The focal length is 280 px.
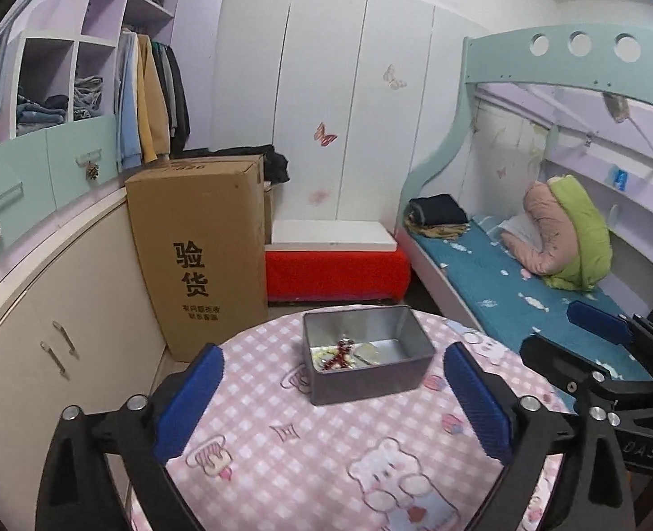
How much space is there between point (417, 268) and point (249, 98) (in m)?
1.286

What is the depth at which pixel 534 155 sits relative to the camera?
4.971 ft

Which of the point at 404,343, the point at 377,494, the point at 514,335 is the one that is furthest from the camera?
the point at 514,335

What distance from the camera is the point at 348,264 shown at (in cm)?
139.4

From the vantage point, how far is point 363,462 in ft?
0.775

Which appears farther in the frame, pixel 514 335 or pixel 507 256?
pixel 507 256

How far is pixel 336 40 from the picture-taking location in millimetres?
1113

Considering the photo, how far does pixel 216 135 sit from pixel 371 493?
1579 mm

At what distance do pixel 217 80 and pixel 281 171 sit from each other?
25.59 inches

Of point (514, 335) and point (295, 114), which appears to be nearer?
point (514, 335)

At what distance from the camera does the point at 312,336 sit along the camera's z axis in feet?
1.182

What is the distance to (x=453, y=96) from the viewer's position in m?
1.310

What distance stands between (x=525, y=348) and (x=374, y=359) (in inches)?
10.33

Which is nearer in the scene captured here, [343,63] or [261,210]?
[261,210]

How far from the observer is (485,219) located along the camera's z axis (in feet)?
5.433

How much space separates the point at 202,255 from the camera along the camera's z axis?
0.872m

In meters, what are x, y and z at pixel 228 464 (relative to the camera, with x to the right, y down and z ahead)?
(-0.104, 0.205, 0.219)

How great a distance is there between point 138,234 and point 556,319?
5.546 feet

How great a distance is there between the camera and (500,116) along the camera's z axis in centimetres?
136.7

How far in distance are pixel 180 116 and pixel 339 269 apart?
3.654 ft

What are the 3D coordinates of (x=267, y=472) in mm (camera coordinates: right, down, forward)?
(-62, 209, 218)

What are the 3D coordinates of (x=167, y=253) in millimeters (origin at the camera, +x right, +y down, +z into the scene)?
(-551, -41, 852)

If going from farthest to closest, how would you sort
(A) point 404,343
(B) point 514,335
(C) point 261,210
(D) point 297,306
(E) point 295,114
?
(D) point 297,306
(E) point 295,114
(C) point 261,210
(B) point 514,335
(A) point 404,343
